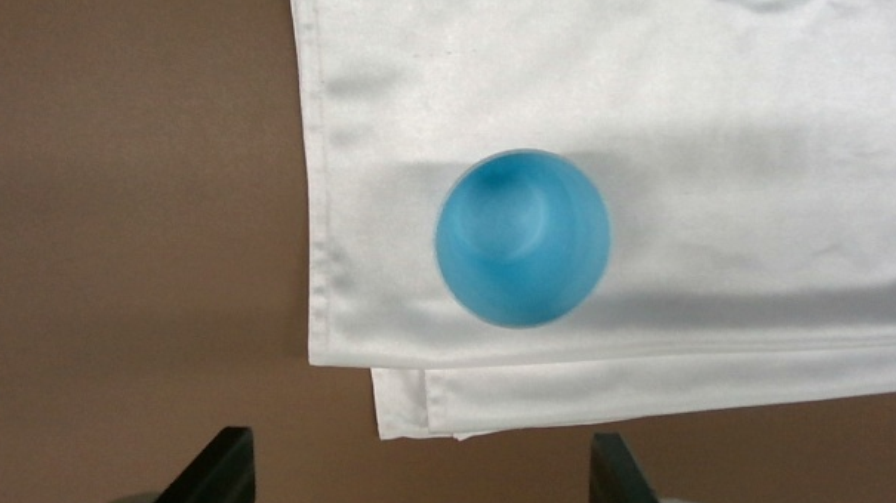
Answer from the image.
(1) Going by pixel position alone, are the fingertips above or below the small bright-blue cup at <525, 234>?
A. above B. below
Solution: B.
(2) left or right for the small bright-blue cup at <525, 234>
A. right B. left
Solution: A.
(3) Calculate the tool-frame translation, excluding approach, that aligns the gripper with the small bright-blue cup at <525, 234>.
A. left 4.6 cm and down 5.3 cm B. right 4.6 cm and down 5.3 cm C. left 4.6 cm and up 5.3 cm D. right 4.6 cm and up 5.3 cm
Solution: D.
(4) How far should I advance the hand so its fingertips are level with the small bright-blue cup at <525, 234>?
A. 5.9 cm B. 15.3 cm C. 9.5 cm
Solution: B.
